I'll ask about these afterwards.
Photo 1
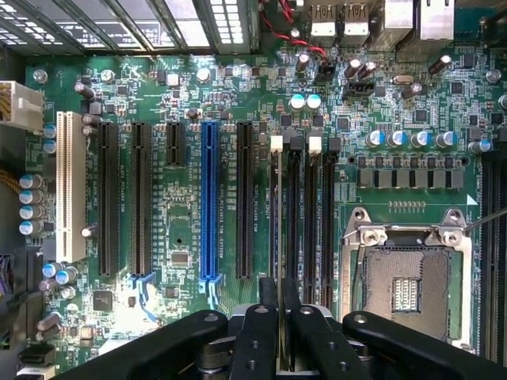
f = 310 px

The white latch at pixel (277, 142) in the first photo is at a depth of 6.7 inches.
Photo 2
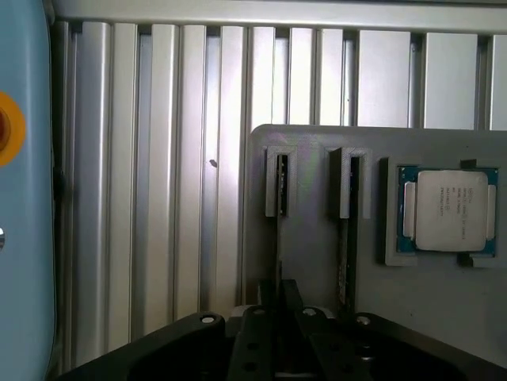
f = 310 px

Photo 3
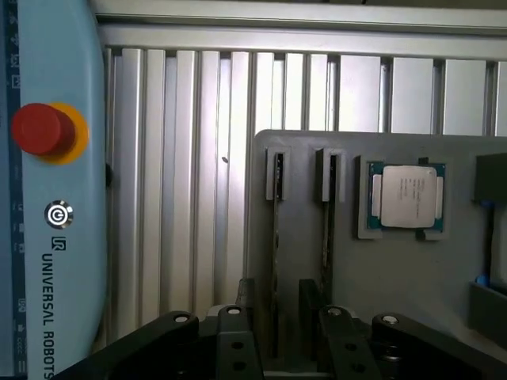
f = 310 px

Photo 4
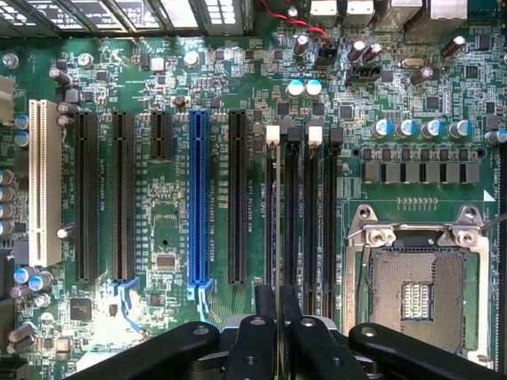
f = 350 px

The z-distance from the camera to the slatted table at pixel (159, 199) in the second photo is 7.2 inches.
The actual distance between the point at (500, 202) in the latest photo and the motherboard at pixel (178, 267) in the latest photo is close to 6.9 inches.
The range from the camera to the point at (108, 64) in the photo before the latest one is 9.0 inches.
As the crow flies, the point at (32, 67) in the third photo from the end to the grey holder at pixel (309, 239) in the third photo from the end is 6.3 inches.
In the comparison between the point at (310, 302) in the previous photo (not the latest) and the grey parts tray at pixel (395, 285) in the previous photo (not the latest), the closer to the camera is the point at (310, 302) in the previous photo (not the latest).
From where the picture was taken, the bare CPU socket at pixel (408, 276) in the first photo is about 7.1 inches away.
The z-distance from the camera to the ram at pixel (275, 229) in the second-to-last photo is 8.1 inches.
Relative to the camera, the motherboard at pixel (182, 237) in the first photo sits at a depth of 7.4 inches.
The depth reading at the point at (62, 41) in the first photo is 6.7 inches.
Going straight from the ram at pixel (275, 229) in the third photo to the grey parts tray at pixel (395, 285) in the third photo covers 4.0 inches.
